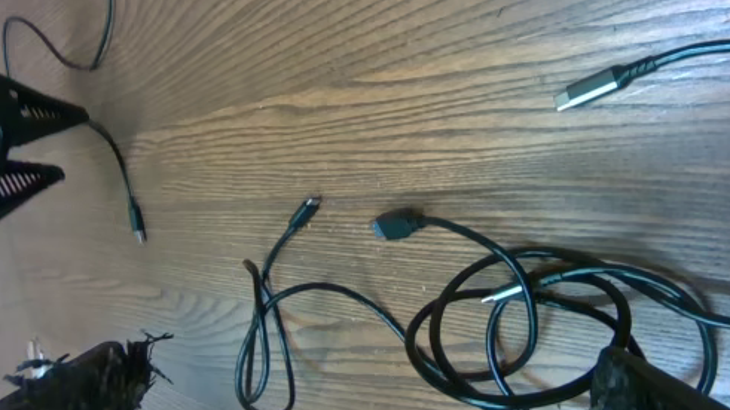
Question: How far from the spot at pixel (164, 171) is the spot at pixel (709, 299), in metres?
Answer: 0.428 metres.

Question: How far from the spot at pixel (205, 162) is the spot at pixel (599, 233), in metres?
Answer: 0.313 metres.

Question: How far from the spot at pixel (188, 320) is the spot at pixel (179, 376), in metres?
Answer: 0.082 metres.

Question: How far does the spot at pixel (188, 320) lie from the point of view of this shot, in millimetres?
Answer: 486 millimetres.

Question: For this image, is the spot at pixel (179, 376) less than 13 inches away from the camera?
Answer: No.

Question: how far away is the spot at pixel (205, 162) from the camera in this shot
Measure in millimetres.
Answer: 413 millimetres.

